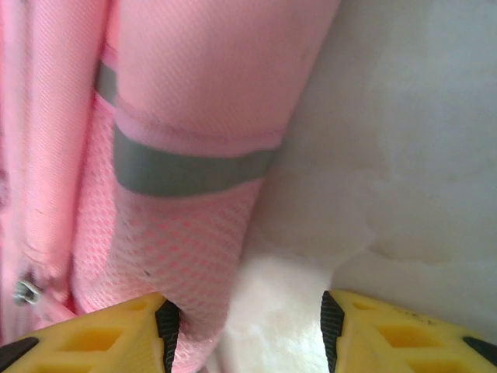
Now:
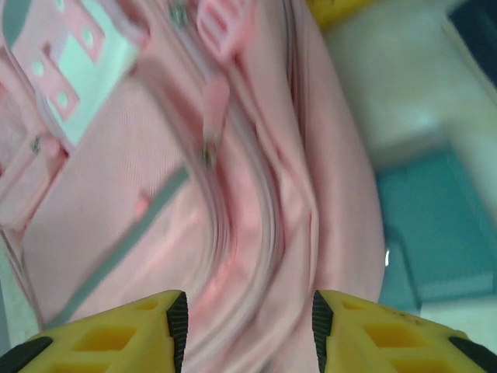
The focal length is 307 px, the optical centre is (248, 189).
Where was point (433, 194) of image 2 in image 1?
out of view
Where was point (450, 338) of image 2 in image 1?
on the gripper
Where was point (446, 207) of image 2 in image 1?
out of view
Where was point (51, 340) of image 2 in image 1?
on the gripper
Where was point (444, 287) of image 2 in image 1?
out of view
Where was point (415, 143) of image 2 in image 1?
out of view
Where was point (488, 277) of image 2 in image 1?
out of view
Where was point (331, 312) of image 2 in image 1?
on the gripper
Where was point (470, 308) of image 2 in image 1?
out of view
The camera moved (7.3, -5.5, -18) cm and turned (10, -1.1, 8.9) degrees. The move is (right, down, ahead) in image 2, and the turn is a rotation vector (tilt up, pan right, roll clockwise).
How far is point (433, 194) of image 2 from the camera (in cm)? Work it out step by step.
Match in image 1: out of view, so can't triangulate
Depth ≈ 15.5 cm
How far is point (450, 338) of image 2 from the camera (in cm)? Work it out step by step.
Match in image 1: it moves with the camera, so can't triangulate
Depth ≈ 6.2 cm
